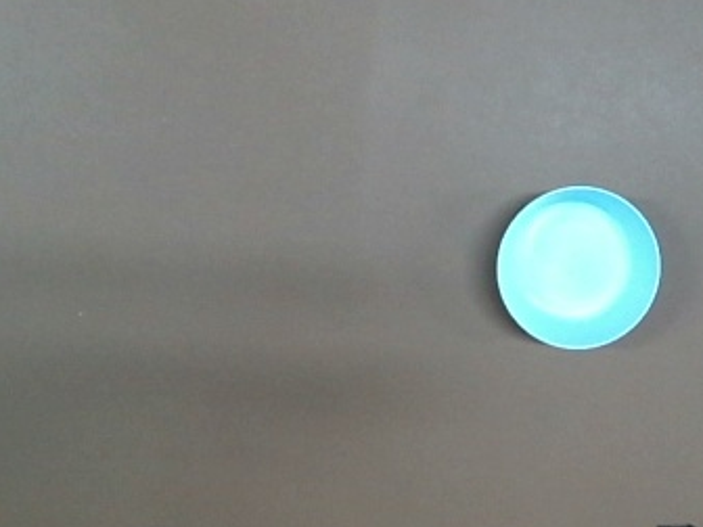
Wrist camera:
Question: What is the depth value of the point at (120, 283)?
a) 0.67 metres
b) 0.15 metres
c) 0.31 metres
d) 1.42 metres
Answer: a

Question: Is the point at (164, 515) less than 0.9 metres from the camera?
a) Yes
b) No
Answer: a

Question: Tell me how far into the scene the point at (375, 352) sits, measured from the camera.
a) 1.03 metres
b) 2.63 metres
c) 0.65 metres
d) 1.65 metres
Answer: c

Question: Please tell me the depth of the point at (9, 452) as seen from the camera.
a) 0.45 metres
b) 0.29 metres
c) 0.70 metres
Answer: c

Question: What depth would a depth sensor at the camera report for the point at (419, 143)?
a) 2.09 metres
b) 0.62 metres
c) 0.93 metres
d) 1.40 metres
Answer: b

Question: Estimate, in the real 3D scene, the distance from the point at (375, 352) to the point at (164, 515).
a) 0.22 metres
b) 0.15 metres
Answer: a

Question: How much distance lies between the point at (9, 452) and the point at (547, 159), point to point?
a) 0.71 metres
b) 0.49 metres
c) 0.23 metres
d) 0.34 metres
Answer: b

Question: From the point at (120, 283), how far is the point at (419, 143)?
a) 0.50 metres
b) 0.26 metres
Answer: b

